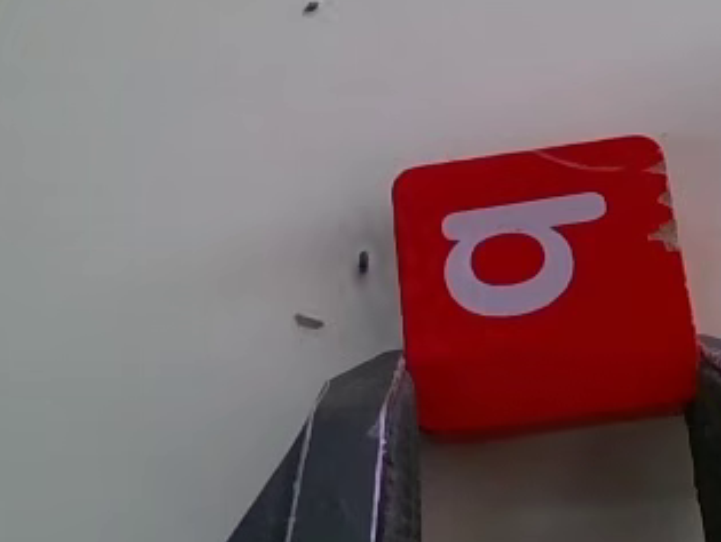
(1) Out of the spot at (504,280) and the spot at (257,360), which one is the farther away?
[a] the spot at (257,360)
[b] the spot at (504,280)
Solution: a
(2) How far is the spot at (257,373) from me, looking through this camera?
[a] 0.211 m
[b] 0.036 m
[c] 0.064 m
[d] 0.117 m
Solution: d
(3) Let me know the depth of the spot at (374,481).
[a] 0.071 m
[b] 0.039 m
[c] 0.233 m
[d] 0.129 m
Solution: a
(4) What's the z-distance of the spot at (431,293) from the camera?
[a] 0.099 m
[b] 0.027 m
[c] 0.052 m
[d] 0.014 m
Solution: a
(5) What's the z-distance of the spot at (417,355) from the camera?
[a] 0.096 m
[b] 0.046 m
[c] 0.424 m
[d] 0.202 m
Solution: a
